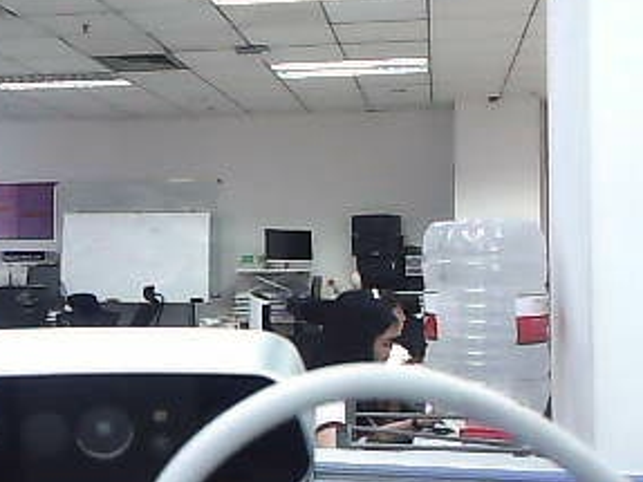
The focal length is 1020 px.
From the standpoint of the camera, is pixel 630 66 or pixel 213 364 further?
pixel 630 66

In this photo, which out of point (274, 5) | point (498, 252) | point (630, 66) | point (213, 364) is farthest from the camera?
point (274, 5)

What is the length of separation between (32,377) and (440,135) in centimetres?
577.8

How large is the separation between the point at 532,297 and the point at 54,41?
3652mm

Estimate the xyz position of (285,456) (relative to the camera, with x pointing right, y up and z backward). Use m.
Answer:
(-0.006, -0.036, -0.174)

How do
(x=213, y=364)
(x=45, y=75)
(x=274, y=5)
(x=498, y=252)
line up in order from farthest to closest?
(x=45, y=75), (x=274, y=5), (x=498, y=252), (x=213, y=364)

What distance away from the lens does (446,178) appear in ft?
19.179

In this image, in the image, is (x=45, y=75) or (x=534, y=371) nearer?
(x=534, y=371)

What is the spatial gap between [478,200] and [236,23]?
6.157 ft

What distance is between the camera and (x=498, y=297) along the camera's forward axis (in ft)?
6.087

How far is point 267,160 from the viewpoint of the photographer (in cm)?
573.7

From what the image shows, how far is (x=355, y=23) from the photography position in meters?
4.656

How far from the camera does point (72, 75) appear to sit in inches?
216.10

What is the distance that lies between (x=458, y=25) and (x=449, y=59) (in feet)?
1.992

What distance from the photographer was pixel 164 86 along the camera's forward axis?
5586 millimetres

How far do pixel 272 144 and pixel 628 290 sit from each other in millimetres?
4288

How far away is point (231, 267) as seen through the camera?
221.89 inches

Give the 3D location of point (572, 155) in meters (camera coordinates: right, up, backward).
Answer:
(0.409, 0.140, -1.712)

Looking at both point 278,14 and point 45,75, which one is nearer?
point 278,14

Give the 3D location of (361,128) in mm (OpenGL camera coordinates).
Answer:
(228, 639, -5823)

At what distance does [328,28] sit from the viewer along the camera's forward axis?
4.738 m

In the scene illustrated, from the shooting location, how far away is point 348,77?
5.599 m

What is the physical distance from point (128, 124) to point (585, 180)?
434.1 cm
